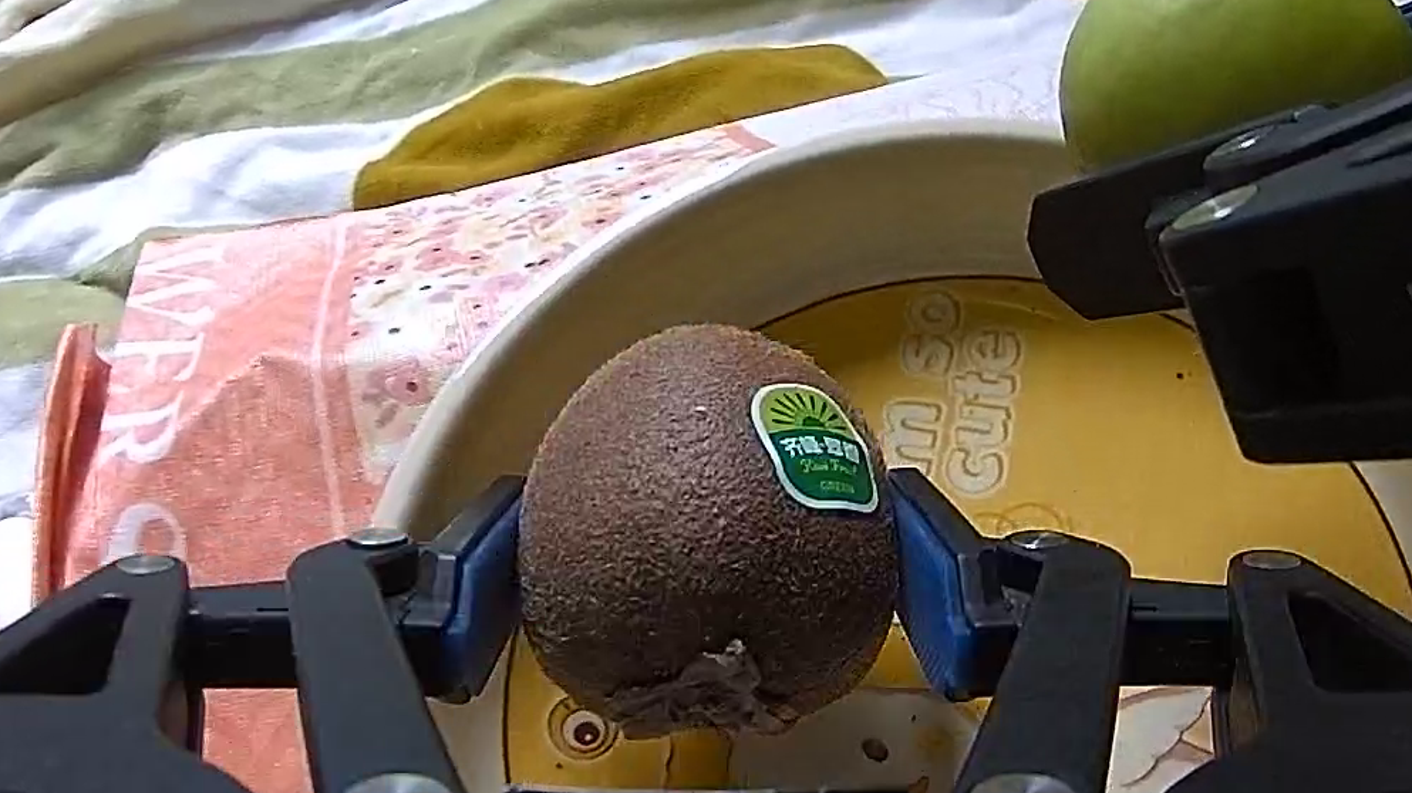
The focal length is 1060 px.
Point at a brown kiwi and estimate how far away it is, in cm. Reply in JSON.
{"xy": [683, 589], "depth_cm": 11.3}
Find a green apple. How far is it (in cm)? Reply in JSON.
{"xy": [1220, 24], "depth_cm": 11.4}
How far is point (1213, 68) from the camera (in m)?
0.114
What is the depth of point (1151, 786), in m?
0.145
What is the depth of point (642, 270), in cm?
18.4
